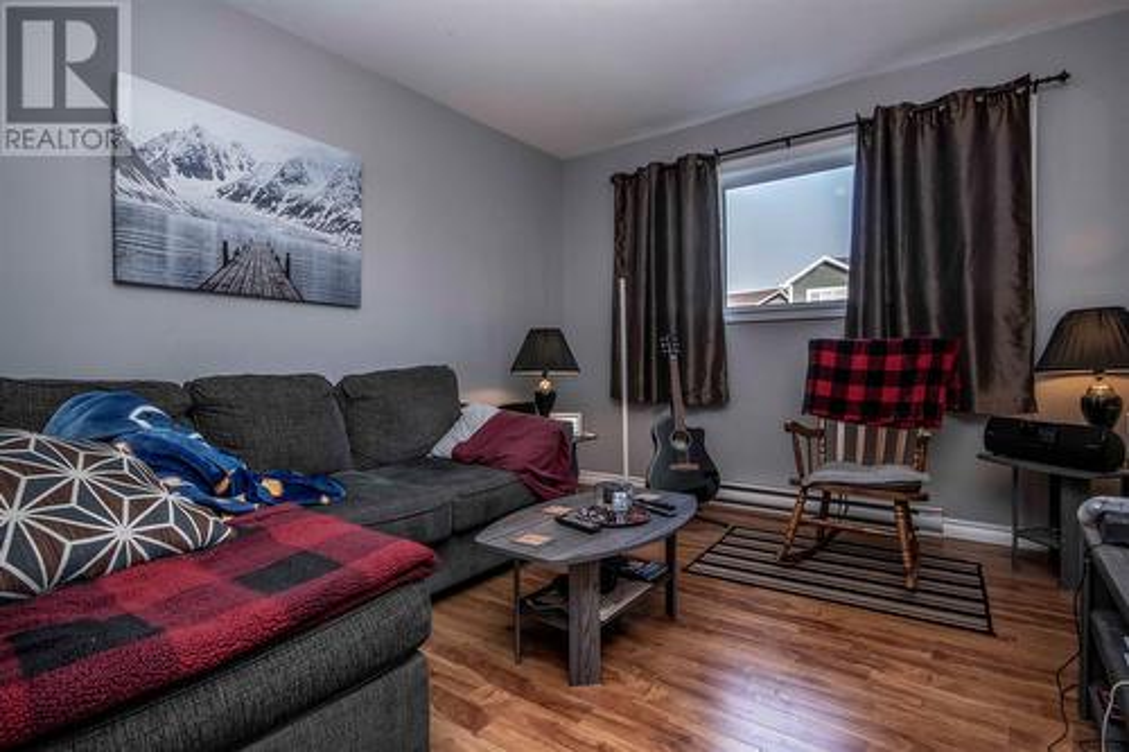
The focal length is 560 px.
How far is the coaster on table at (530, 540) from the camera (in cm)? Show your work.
Edges: (516, 537), (550, 541)
Real size across the line of sight ≈ 10.1 cm
Apparent size = sqrt((550 - 516)^2 + (541 - 537)^2) = 34 px
Distance = focal length * real size / apparent size = 560 * 10.1 / 34 = 166.4 cm
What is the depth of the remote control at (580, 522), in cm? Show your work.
Edges: (555, 516), (600, 530)
Real size across the line of sight ≈ 14.7 cm
Apparent size = sqrt((600 - 555)^2 + (530 - 516)^2) = 47 px
Distance = focal length * real size / apparent size = 560 * 14.7 / 47 = 175.1 cm
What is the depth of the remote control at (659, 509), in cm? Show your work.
Edges: (638, 503), (676, 513)
Real size across the line of sight ≈ 13.5 cm
Apparent size = sqrt((676 - 638)^2 + (513 - 503)^2) = 39 px
Distance = focal length * real size / apparent size = 560 * 13.5 / 39 = 193.8 cm
